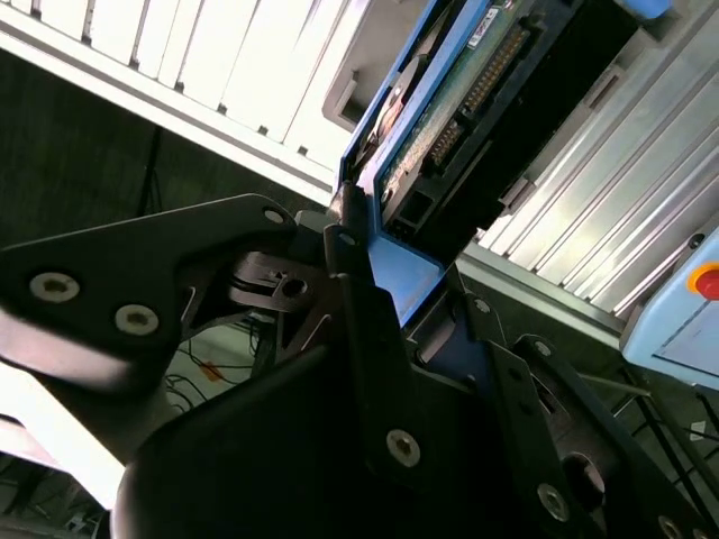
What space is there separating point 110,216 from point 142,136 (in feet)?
0.965

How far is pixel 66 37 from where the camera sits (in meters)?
0.367

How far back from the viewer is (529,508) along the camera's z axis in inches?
2.67

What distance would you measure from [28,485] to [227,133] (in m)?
1.707

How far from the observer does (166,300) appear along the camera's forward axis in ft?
0.242

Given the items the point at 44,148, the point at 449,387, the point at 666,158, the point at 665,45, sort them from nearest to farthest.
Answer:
the point at 449,387, the point at 665,45, the point at 666,158, the point at 44,148

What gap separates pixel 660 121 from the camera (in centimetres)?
39.7

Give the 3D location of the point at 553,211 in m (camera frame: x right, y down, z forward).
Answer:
(0.196, -0.056, 0.446)

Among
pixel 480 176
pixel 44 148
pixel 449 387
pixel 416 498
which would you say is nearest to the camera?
pixel 416 498

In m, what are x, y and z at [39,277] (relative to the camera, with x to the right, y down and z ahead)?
(-0.048, 0.002, 0.067)

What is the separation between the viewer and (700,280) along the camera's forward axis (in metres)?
0.429

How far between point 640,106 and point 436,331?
383 millimetres

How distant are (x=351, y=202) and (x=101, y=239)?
8.2 cm

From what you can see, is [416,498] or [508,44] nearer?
[416,498]

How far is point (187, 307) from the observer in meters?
0.092

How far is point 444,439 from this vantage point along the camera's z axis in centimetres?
7.9

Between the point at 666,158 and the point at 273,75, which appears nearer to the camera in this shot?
the point at 273,75

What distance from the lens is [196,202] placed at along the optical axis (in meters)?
1.339

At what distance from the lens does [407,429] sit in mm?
70

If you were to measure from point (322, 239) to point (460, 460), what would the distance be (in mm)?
62

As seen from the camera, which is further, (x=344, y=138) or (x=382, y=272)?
(x=344, y=138)

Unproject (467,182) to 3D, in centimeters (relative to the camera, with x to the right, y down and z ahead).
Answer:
(3.1, -2.4, 12.5)

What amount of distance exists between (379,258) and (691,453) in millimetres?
1665
